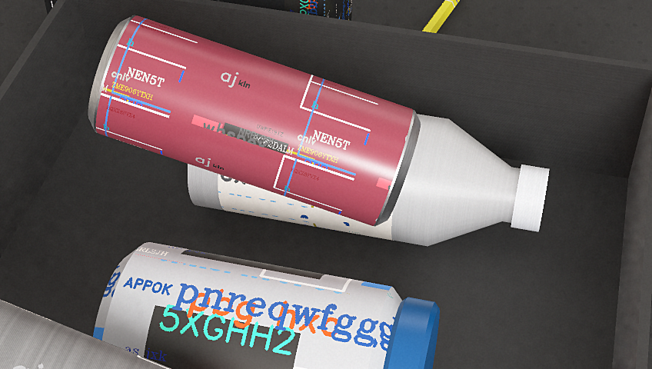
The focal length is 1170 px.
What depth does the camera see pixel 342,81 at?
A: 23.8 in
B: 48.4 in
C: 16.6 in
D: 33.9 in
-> A: 23.8 in
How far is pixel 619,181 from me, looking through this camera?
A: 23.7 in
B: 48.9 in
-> A: 23.7 in
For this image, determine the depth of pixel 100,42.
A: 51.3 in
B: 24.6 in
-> B: 24.6 in
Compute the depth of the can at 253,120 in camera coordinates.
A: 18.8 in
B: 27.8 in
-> A: 18.8 in
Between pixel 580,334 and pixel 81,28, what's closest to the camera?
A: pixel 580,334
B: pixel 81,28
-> A: pixel 580,334
